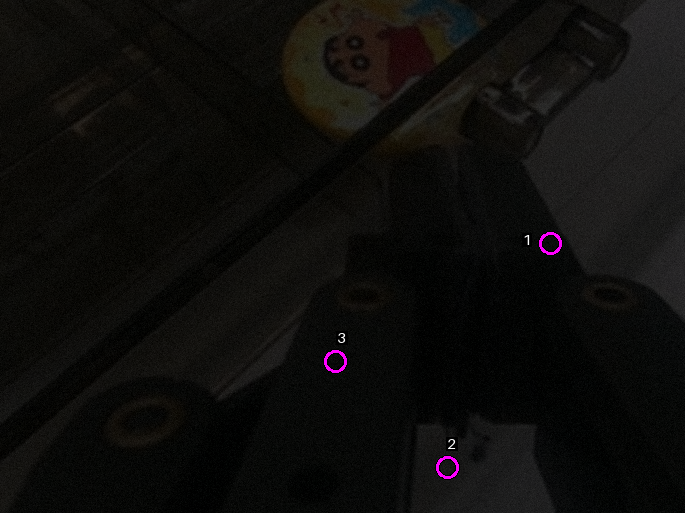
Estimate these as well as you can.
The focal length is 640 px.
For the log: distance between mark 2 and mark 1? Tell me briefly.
Mark 2 and mark 1 sit about 8.6 cm from each other.
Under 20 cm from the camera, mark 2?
yes
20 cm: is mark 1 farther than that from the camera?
no
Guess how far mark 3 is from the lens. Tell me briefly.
The distance between the lens and mark 3 is 6.9 cm.
